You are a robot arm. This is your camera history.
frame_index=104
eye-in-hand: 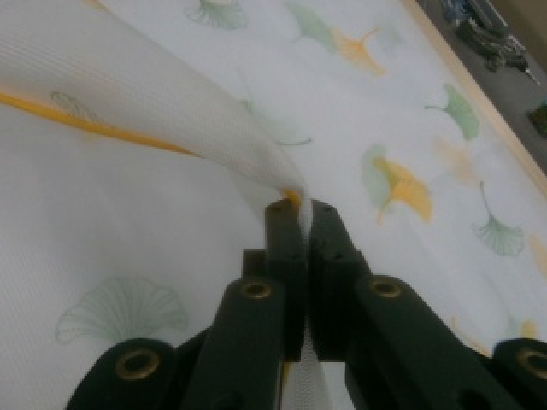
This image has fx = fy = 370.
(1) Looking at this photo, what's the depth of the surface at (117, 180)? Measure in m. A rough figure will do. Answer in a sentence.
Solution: The distance from the camera to the surface at (117, 180) is 0.18 m.
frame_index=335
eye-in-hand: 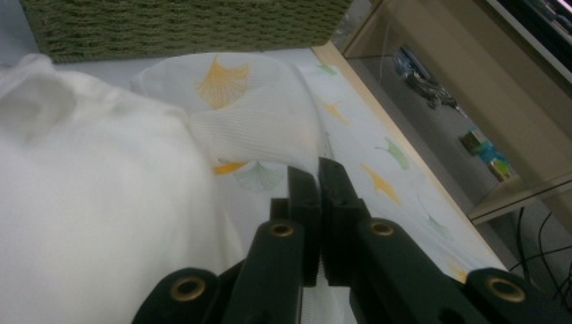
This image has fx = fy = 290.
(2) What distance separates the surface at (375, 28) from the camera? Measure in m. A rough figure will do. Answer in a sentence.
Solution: The distance between the lens and the surface at (375, 28) is 1.74 m.
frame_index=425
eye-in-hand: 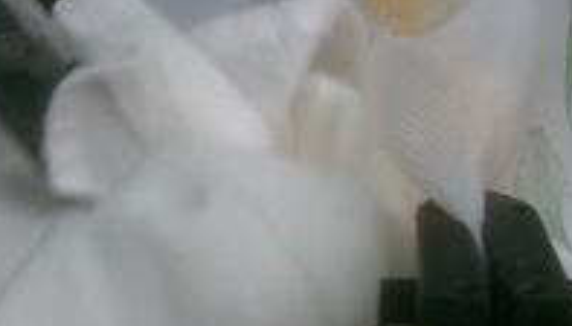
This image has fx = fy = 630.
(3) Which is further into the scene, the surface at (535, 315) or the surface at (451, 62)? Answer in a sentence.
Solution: Comparing the surface at (535, 315) with the surface at (451, 62), the object at greater depth is the surface at (451, 62).
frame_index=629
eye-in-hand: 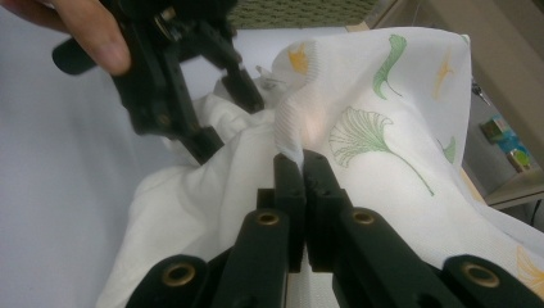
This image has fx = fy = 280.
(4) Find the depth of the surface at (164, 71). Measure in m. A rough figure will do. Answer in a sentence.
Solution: The camera is separated from the surface at (164, 71) by 0.15 m.
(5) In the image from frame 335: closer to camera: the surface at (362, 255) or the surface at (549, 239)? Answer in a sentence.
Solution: Between the surface at (362, 255) and the surface at (549, 239), the one that comes first in depth is the surface at (362, 255).
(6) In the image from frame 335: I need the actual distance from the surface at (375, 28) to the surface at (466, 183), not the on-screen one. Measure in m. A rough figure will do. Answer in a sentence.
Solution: From the surface at (375, 28) to the surface at (466, 183) it is 1.09 m.
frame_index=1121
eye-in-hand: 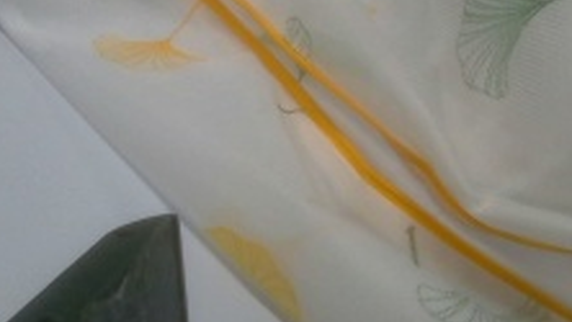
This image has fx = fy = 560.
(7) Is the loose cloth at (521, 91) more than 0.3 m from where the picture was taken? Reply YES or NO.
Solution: NO
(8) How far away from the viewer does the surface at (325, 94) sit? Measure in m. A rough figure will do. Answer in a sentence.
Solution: From the lens, the surface at (325, 94) is about 0.23 m away.
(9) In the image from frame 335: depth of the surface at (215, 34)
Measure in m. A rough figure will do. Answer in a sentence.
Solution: In camera coordinates, the surface at (215, 34) has a depth of 0.34 m.
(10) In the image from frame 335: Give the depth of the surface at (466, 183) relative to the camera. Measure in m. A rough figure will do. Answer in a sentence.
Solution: The picture puts the surface at (466, 183) at a depth of 1.80 m.
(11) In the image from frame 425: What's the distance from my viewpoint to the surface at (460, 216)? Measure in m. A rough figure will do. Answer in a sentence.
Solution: Relative to the camera, the surface at (460, 216) sits at a depth of 0.10 m.
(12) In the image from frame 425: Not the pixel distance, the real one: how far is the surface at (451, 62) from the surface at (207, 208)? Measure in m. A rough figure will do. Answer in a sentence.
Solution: The surface at (451, 62) and the surface at (207, 208) sit about 0.07 m from each other.
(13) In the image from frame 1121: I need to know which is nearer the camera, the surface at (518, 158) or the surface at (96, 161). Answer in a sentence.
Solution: Weighing the surface at (518, 158) against the surface at (96, 161) for camera distance, the nearer is the surface at (518, 158).
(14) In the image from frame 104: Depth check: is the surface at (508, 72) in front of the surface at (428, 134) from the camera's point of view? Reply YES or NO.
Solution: NO
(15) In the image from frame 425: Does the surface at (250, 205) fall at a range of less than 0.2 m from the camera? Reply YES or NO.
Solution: YES
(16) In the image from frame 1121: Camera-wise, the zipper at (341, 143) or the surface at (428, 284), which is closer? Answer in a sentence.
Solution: Comparing how far the zipper at (341, 143) and the surface at (428, 284) are from the camera, the nearer is the surface at (428, 284).
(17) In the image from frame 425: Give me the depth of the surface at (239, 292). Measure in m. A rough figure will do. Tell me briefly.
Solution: The surface at (239, 292) is at a depth of 0.15 m.
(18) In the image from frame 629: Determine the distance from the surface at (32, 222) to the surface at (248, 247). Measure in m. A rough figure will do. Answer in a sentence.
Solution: Going straight from the surface at (32, 222) to the surface at (248, 247) covers 0.21 m.
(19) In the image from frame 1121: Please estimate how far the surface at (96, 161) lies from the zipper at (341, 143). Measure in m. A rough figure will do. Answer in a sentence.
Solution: Measured in 3D, the distance from the surface at (96, 161) to the zipper at (341, 143) is 0.09 m.
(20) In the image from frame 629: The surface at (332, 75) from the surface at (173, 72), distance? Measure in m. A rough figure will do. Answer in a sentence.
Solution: As the crow flies, the surface at (332, 75) to the surface at (173, 72) is 0.09 m.
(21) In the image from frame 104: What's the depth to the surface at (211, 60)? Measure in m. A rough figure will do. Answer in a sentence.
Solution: The surface at (211, 60) appears at a camera distance of 0.24 m.
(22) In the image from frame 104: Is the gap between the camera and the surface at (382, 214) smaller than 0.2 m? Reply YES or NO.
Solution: NO
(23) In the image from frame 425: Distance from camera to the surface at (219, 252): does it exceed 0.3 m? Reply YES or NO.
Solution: NO
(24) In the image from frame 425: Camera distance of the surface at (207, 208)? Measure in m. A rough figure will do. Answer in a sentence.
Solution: Looking through the camera, the surface at (207, 208) is about 0.15 m away.
